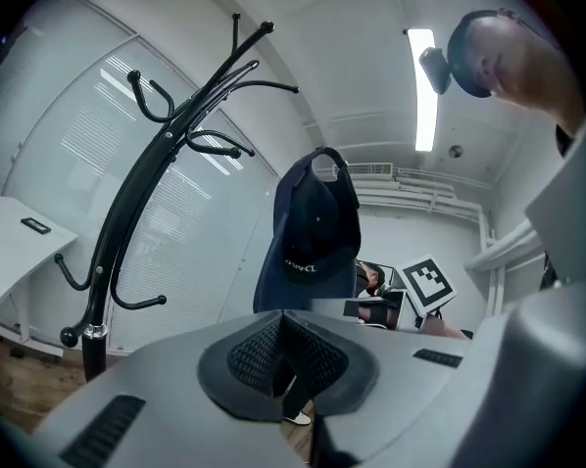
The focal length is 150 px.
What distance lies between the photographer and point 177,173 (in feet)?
2.933

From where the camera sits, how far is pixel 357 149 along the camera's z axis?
6.670 ft

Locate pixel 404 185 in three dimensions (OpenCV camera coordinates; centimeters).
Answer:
(156.7, -68.5, 177.7)

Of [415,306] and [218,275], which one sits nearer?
[415,306]

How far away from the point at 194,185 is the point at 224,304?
121.6 cm

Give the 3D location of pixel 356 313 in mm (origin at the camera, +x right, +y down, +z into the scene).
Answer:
(77, 96, 159)

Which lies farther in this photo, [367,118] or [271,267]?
[367,118]

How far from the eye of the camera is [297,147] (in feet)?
6.433

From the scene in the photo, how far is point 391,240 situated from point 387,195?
2.273ft

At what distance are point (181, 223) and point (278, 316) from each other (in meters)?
1.244

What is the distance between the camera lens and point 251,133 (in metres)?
1.338

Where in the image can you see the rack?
(91, 332)

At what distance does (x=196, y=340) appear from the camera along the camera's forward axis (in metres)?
0.056

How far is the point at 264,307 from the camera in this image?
15.1cm

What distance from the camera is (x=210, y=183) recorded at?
1128 mm

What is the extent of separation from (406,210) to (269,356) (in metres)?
2.840

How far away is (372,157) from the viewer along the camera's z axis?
2.043m

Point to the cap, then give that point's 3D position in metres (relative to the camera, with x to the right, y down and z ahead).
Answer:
[316,228], at (0.035, -0.008, 0.224)

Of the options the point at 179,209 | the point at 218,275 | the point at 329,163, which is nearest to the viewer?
the point at 179,209
